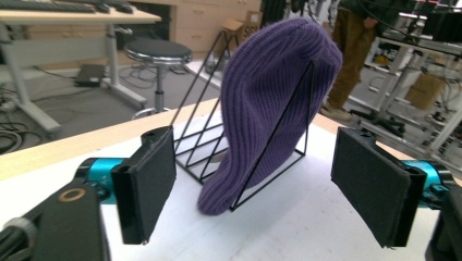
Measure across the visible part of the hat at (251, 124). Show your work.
Physical size: about 23.8 cm
Opposite edges: (203, 213), (309, 20)
Size in the image = sqrt((309 - 203)^2 + (213 - 20)^2) = 220 px
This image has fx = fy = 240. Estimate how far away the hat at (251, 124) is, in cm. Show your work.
Depth = focal length * physical size / size in the image = 240 * 23.8 / 220 = 26.0 cm
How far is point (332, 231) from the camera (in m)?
0.29
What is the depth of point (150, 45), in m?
1.16
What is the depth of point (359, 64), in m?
1.74
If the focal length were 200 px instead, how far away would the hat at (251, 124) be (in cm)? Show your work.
Depth = focal length * physical size / size in the image = 200 * 23.8 / 220 = 21.6 cm
